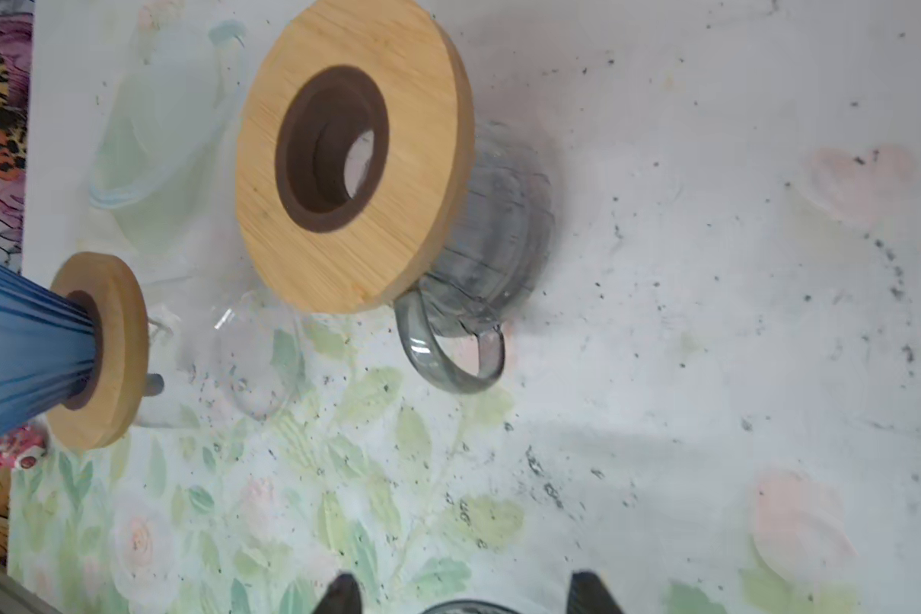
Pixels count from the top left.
Q1. State the distance between the gripper fingertips and the dripper at pixel (20, 343). I need it in millimetres.
A1. 237 mm, roughly.

Q2. In this image, is the round wooden collar at pixel (104, 347) less than 200 mm from the tips of the fingers? (yes/no)
A2. No.

